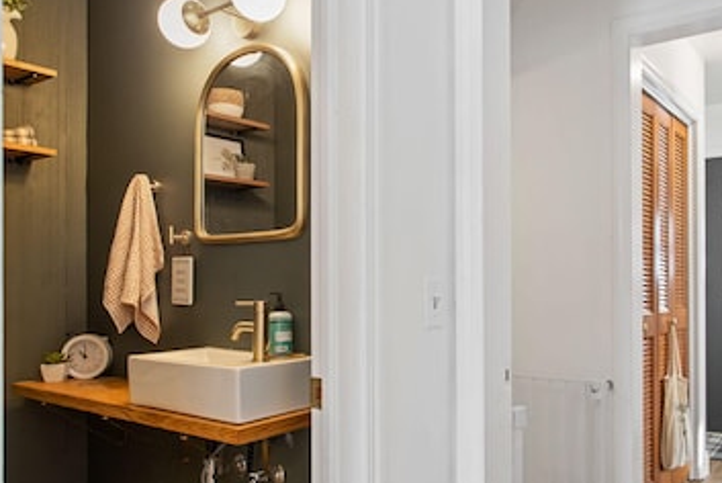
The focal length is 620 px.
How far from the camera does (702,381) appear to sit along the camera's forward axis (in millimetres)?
3348

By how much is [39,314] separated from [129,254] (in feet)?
1.81

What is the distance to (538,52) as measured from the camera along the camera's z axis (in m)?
2.62

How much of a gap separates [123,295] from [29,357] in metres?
0.56

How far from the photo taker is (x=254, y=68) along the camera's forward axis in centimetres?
220

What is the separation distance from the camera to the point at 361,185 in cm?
127

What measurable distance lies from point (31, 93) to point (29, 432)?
1.34m

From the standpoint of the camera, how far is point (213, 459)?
201 cm

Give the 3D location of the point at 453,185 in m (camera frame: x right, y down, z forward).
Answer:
(0.23, -0.13, 1.48)

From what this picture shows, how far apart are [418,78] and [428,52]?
0.26 feet

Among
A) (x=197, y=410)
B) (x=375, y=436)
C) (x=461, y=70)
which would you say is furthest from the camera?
(x=197, y=410)

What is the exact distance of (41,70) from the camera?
2.55 metres

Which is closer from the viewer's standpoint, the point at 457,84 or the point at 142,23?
the point at 457,84

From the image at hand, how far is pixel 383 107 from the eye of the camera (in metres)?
1.31

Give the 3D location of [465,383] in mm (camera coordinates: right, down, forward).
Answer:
(251, 338, 1436)

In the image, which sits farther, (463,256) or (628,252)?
(628,252)

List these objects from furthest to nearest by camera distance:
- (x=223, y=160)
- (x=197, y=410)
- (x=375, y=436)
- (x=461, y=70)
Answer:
1. (x=223, y=160)
2. (x=197, y=410)
3. (x=461, y=70)
4. (x=375, y=436)

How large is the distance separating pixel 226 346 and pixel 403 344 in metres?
1.05

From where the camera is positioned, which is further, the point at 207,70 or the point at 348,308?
the point at 207,70

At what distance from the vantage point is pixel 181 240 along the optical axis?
239 centimetres

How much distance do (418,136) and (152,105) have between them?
1503mm

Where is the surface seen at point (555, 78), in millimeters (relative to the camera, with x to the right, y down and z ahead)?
(821, -680, 2554)

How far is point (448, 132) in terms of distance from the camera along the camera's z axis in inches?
58.6
